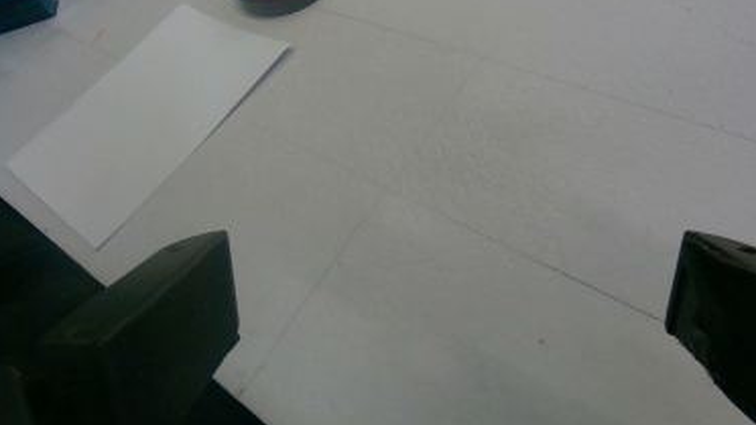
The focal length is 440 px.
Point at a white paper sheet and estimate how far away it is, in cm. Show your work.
Pixel: (104, 155)
Endpoints: (51, 206), (230, 27)
Apparent size = √((230 - 51)² + (206 - 27)²) = 253 px
Physical size ≈ 14.9 cm
Distance = focal length × physical size / apparent size = 440 × 14.9 / 253 = 25.9 cm
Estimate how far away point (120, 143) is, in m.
0.253
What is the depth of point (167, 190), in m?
0.230
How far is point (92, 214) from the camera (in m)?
0.231
